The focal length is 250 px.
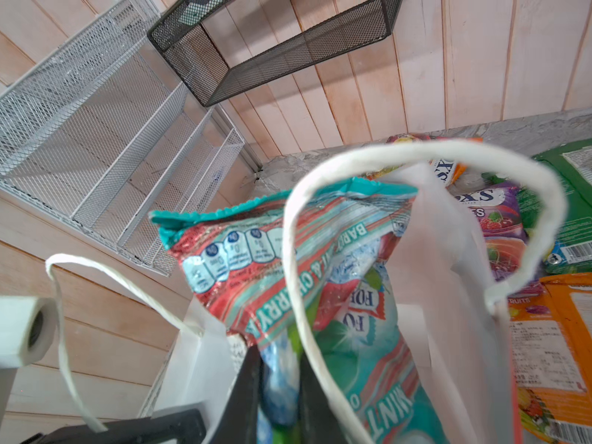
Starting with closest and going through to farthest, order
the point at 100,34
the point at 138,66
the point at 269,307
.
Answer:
the point at 269,307, the point at 100,34, the point at 138,66

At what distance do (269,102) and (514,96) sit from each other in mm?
446

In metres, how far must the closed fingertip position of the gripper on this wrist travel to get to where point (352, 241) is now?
0.05

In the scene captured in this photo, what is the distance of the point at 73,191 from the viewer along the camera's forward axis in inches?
15.85

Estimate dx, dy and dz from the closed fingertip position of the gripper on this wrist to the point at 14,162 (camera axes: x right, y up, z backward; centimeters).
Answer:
(-32.6, 11.5, -17.1)

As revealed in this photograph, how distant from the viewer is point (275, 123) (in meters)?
0.62

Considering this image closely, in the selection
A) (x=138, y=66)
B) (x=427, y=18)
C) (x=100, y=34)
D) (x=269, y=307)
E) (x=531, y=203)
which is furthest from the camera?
(x=138, y=66)

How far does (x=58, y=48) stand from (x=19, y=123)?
171 millimetres

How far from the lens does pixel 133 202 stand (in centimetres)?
48.4

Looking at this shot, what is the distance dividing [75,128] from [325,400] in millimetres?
561

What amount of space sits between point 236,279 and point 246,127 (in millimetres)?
654

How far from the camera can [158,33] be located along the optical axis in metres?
0.36

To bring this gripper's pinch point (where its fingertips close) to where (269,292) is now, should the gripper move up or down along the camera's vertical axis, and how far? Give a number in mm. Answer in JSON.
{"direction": "up", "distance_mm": 28}

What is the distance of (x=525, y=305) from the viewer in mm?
296

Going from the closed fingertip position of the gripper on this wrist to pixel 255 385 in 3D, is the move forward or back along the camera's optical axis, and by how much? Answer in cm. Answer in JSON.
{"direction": "back", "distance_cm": 2.3}

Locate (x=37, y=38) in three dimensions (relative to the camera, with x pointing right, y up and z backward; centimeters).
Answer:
(-42.4, 28.3, -36.6)

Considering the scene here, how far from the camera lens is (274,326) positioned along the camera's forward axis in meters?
0.07

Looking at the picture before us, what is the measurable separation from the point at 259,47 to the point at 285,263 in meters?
0.53

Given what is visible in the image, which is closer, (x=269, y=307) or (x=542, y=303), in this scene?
(x=269, y=307)

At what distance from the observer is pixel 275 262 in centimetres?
8.3

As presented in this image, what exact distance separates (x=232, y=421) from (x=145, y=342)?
602mm

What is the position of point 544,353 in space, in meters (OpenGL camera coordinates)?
(0.238, -0.118, -0.262)

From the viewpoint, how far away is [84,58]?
0.37 metres

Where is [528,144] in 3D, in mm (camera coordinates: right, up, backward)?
(352, 112, -408)

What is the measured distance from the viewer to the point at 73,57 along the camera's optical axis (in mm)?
366

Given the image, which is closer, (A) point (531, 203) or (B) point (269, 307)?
(B) point (269, 307)

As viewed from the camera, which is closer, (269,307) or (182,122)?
(269,307)
